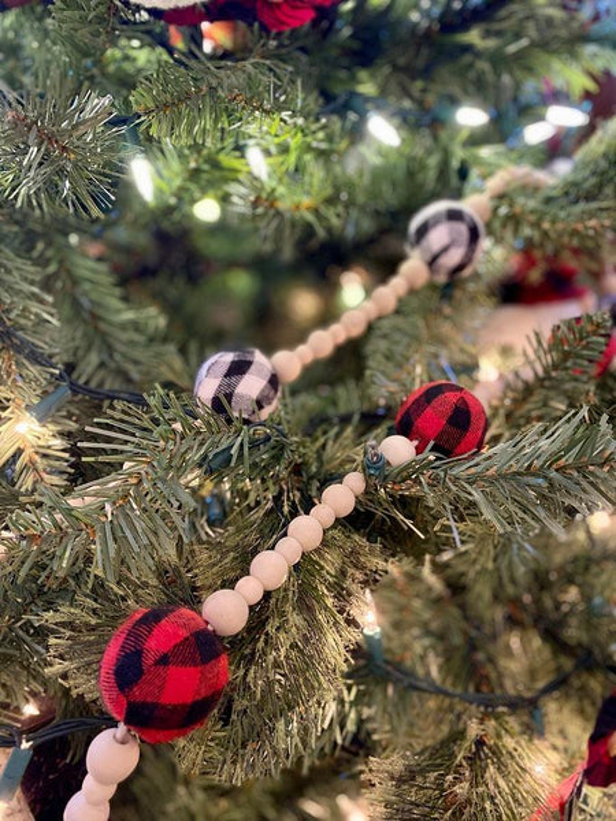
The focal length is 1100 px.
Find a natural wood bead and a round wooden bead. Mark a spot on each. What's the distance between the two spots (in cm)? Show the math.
Natural wood bead: at (225, 612), depth ≈ 42.8 cm
Round wooden bead: at (111, 757), depth ≈ 41.5 cm
Offset in the image plane ≈ 6.7 cm
Depth offset = 42.8 - 41.5 = 1.3 cm
Distance = √(offset in the image plane² + depth offset²) = √(6.7² + 1.3²) = 6.8 cm
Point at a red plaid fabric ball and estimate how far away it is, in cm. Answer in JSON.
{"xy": [163, 672], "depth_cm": 39.9}
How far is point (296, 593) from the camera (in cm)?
45.1
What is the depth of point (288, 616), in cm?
44.2
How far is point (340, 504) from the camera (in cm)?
46.0
